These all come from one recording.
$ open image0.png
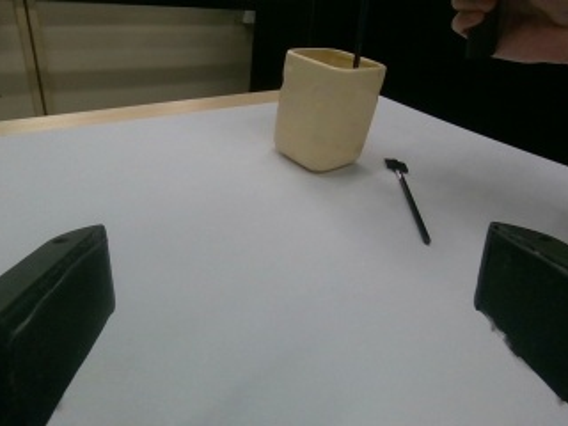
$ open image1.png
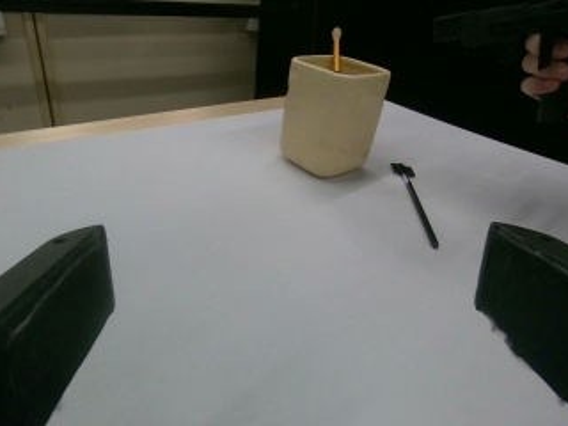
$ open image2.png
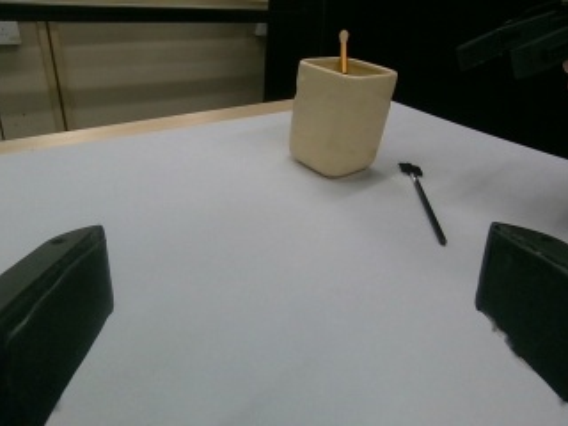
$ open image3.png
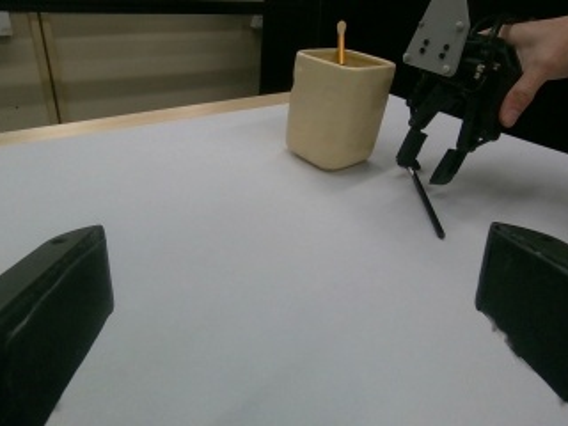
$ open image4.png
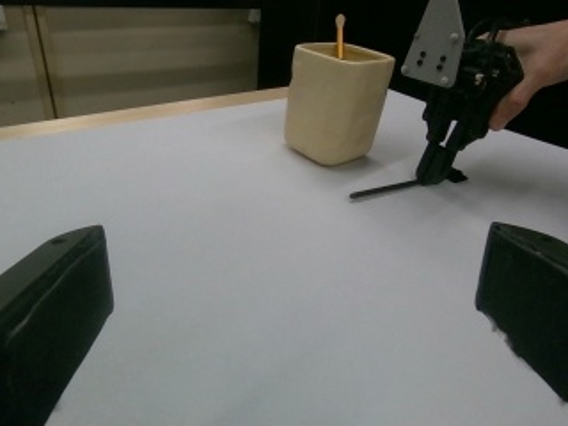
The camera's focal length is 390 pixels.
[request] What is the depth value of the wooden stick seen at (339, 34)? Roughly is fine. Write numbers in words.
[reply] forty-three centimetres
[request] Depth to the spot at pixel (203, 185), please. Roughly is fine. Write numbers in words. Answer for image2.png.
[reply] thirty-eight centimetres
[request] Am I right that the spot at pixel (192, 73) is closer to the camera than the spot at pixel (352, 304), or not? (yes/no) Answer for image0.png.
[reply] no
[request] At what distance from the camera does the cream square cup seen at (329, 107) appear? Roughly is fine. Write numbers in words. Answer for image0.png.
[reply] thirty-seven centimetres
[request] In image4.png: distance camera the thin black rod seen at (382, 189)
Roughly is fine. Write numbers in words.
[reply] thirty-nine centimetres
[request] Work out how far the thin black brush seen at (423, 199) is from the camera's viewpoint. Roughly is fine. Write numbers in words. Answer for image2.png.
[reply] forty-one centimetres
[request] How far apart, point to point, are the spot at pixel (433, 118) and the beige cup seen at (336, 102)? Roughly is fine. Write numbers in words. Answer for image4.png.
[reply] ten centimetres
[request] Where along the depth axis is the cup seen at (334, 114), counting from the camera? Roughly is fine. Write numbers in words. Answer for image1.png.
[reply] thirty-eight centimetres
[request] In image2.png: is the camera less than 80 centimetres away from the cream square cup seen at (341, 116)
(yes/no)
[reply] yes
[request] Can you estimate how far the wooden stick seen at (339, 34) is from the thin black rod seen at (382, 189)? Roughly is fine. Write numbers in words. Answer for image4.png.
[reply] eighteen centimetres
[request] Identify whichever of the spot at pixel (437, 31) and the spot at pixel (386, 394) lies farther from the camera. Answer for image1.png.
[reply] the spot at pixel (437, 31)
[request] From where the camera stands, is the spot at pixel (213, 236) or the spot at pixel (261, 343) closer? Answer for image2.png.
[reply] the spot at pixel (261, 343)
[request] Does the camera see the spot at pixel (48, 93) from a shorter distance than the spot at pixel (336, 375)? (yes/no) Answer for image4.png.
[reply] no
